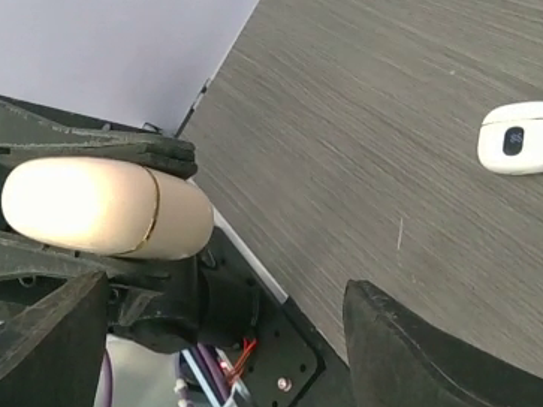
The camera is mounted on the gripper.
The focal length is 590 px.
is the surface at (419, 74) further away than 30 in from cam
No
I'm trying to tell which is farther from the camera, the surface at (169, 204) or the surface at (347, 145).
The surface at (347, 145)
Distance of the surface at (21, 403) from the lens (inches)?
3.4 in
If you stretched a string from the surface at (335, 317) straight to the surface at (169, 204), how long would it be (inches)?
13.2 in
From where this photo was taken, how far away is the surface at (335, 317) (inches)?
17.8 in
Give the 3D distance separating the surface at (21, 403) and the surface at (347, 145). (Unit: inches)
16.6 in
